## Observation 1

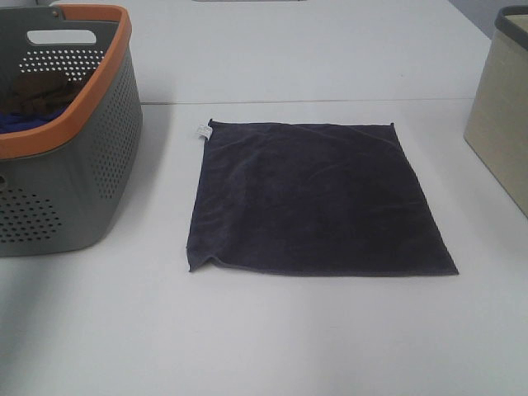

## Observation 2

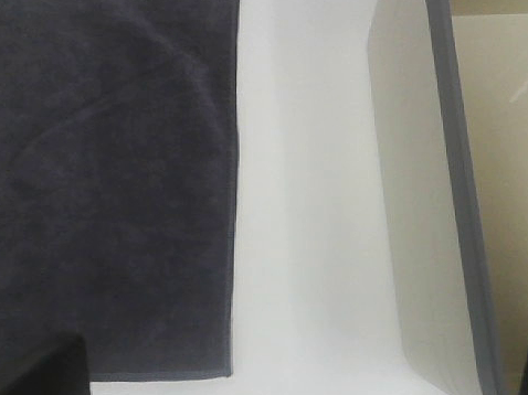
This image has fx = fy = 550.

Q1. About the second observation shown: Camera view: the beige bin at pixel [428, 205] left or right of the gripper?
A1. right

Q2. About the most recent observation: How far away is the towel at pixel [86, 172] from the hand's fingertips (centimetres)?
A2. 39.1

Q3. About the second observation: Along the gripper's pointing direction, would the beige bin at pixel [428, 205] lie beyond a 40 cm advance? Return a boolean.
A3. false

